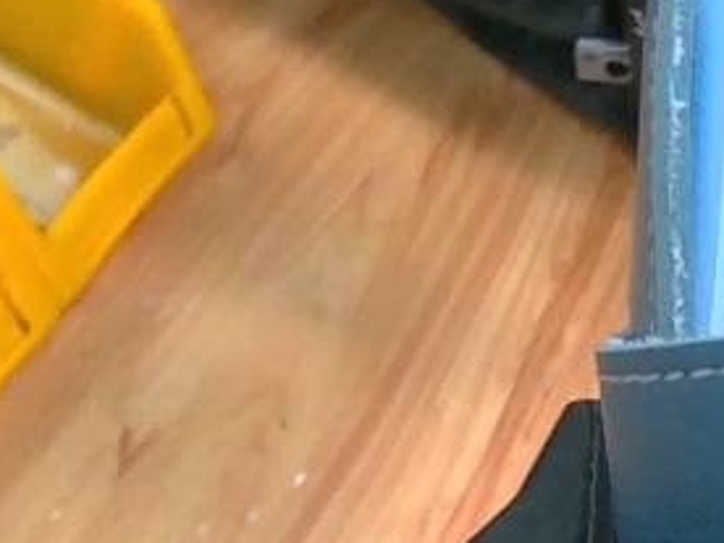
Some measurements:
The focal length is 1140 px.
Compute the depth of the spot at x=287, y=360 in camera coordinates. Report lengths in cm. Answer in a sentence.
The distance from the camera to the spot at x=287, y=360 is 54.2 centimeters.
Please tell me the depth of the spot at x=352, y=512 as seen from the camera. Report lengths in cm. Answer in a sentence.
Seen from the camera, the spot at x=352, y=512 lies at a depth of 51.6 centimeters.
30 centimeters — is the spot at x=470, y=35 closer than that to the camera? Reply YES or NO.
NO
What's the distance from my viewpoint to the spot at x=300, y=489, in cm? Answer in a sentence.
The range from the camera to the spot at x=300, y=489 is 51.4 centimeters.
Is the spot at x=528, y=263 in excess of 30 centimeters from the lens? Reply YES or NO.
YES
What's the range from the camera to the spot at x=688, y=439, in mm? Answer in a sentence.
Along the camera's viewing axis, the spot at x=688, y=439 is 73 millimeters out.
